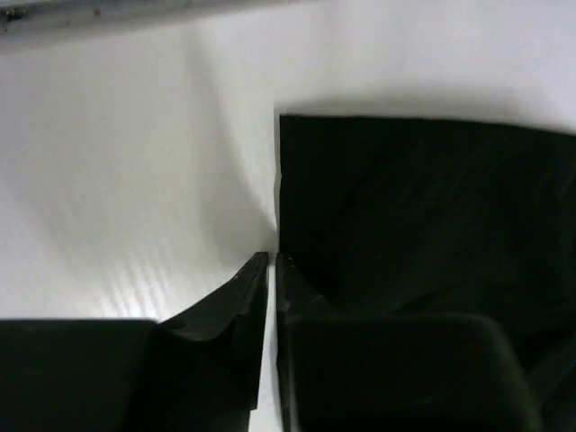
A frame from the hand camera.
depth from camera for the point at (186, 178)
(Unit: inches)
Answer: It's roughly 5.3 in from the lens.
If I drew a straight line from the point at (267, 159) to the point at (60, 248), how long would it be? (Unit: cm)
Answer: Roughly 8.8 cm.
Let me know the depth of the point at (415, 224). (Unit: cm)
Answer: Its depth is about 15.5 cm.
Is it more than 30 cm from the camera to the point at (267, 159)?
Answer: no
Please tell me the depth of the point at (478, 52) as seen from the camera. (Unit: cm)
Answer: Approximately 13.8 cm.
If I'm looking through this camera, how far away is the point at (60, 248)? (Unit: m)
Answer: Estimated at 0.135 m.
